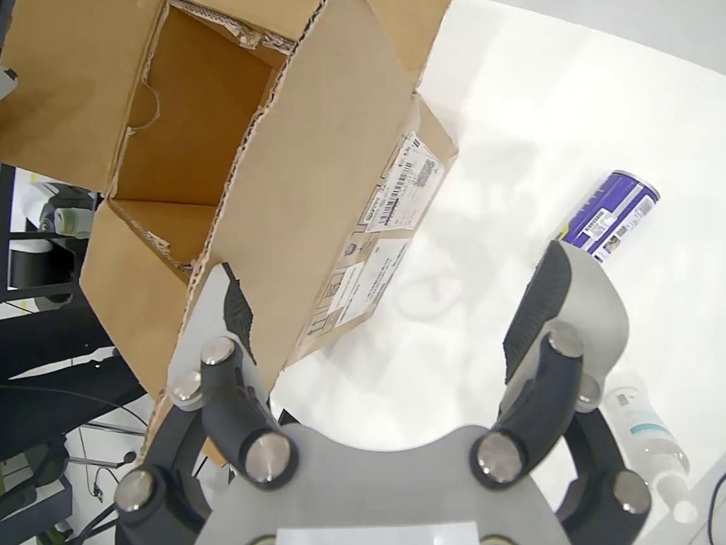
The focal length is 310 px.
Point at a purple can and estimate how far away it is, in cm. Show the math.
Location: (614, 210)
Edge pixels: (588, 197), (626, 233)
Size in the image = √((626 - 588)² + (233 - 197)²) = 52 px
Actual size ≈ 4.3 cm
Depth = focal length × actual size / size in the image = 310 × 4.3 / 52 = 25.6 cm
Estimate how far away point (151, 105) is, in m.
0.34
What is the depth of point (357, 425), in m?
0.41
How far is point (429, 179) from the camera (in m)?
0.31
